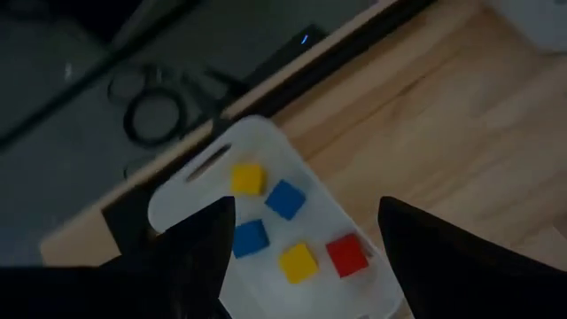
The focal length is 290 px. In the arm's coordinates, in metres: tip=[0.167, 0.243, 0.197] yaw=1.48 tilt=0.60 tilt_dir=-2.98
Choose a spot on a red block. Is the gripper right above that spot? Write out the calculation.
Red block: pixel (345, 248)
Where the gripper would land: (327, 222)
Gap right in the image ≈ 0.017 m
Gap up in the image ≈ -0.025 m
Image right, in the arm's axes = (cos(yaw), sin(yaw)) = (cos(1.48), sin(1.48)) = (0.091, 0.996)
Image up, in the arm's axes = (-sin(yaw), cos(yaw)) = (-0.996, 0.091)
Move = gap right × image right + gap up × image up = 0.017 × (0.091, 0.996) + (-0.025) × (-0.996, 0.091) = (0.026, 0.015) m
Goal = tip + move = (0.167, 0.243) + (0.026, 0.015) = (0.193, 0.258) m
Length of the move = √(0.026² + 0.015²) = 0.030 m
Lined up (within 0.02 m)? 0.030 ≥ 0.02, so no
